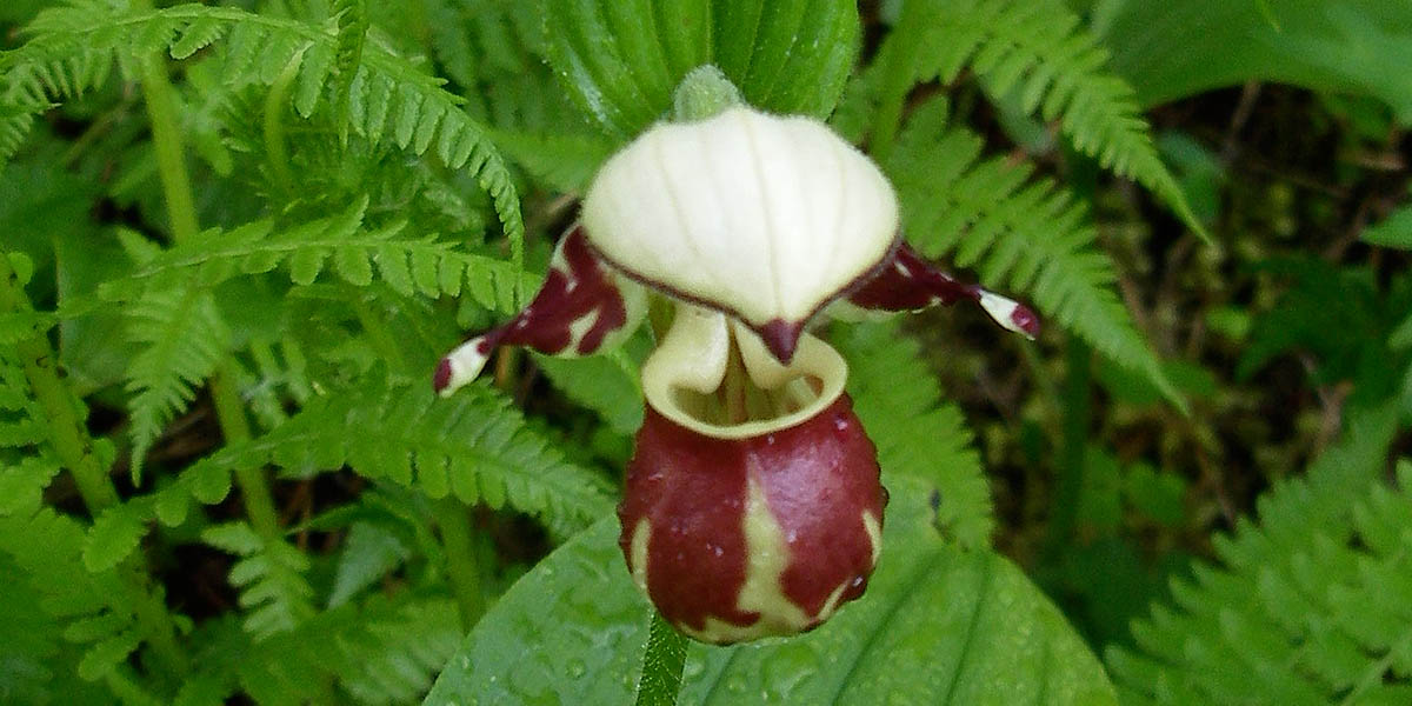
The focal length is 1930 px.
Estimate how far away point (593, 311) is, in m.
0.19
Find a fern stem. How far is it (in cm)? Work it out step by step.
Position in the image: (184, 233)
Opposite edges: (146, 59), (264, 534)
Span in pixels = √((264 − 146)² + (534 − 59)²) = 489 px
Physical span ≈ 6.1 cm
Distance from the camera = focal length × physical span / span in pixels = 1930 × 6.1 / 489 = 24.1 cm
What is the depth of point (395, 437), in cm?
22.6
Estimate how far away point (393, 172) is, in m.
0.23
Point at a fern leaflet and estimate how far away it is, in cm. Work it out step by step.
Position in the image: (435, 452)
Opposite edges: (202, 460), (605, 481)
Span in pixels = √((605 − 202)² + (481 − 460)²) = 404 px
Physical span ≈ 4.8 cm
Distance from the camera = focal length × physical span / span in pixels = 1930 × 4.8 / 404 = 22.9 cm
